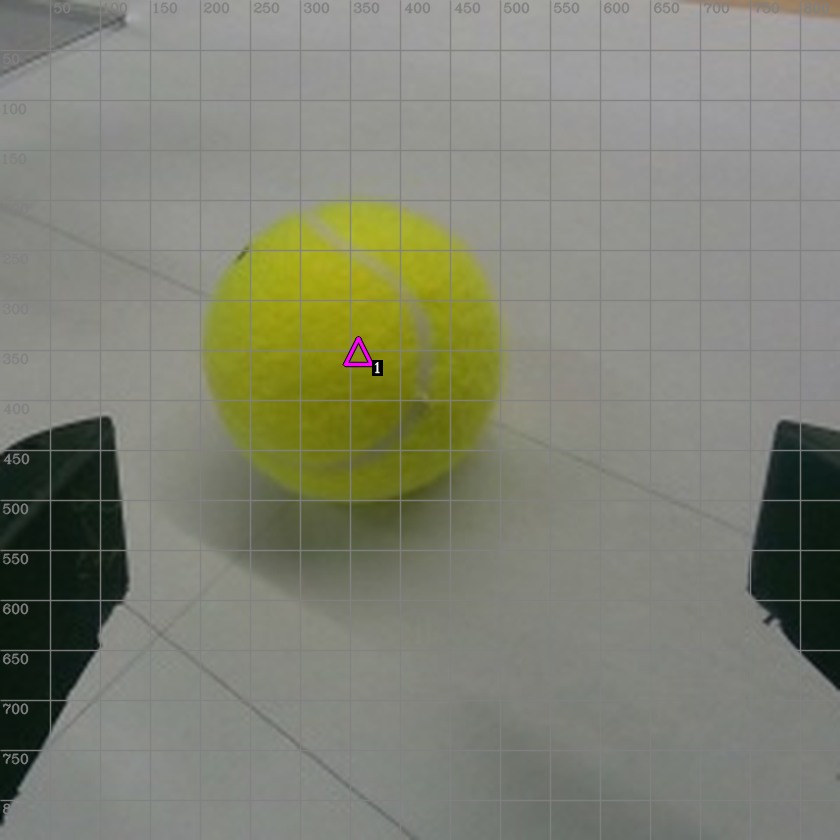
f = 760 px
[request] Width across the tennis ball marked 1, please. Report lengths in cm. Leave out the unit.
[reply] 6.2
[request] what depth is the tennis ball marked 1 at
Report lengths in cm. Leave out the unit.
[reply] 14.2
